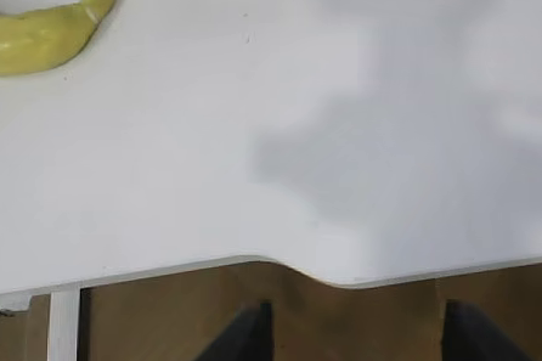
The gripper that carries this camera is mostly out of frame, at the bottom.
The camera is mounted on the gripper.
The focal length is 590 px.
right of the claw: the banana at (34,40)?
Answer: No
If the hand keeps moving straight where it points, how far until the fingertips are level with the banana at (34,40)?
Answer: 10.7 inches
